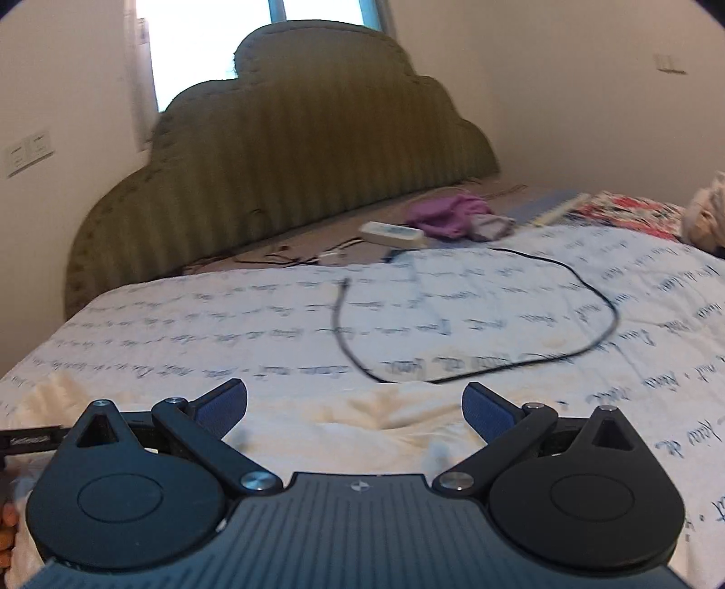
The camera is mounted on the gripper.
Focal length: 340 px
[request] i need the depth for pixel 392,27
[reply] Estimated at 114.2 cm.
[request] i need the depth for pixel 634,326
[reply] Estimated at 25.9 cm.
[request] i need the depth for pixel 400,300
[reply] Estimated at 41.3 cm.
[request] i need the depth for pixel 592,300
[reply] Estimated at 32.6 cm.
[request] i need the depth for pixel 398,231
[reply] Estimated at 78.7 cm.
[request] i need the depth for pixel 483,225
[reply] Estimated at 73.5 cm.
